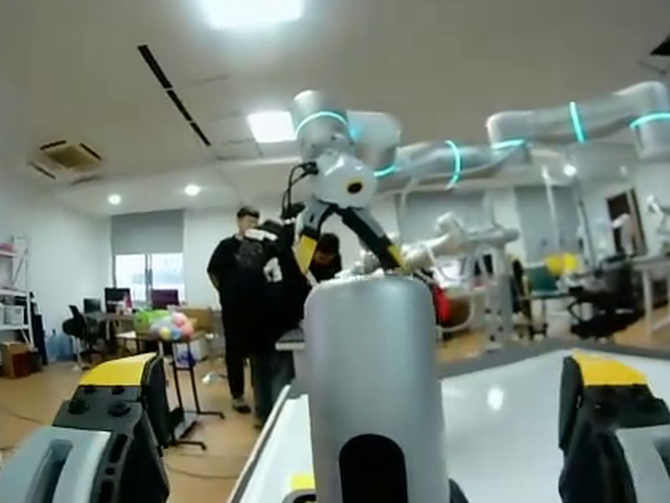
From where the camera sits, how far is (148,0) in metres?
1.368

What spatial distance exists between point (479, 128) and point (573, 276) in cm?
248.4

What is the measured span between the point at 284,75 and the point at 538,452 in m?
2.769

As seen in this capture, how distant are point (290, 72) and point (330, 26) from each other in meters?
0.594

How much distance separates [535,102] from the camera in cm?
285.8

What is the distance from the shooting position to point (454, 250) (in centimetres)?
165.1

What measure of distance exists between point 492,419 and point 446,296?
441.2cm

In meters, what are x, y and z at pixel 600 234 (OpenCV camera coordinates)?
(4.146, -0.150, 4.101)

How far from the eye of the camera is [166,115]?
2.700 metres

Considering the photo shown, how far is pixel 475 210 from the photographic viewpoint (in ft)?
15.338

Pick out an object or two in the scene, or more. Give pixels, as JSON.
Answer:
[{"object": "inspection probe", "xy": [371, 427]}]

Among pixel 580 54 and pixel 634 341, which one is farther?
pixel 634 341

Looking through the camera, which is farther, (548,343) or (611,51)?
(611,51)

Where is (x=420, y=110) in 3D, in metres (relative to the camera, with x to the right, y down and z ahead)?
(0.856, -1.417, 3.114)

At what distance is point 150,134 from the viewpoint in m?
2.975

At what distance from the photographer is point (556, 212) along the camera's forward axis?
426.2 centimetres

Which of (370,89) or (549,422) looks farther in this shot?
(370,89)

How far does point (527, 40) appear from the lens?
6.358 ft
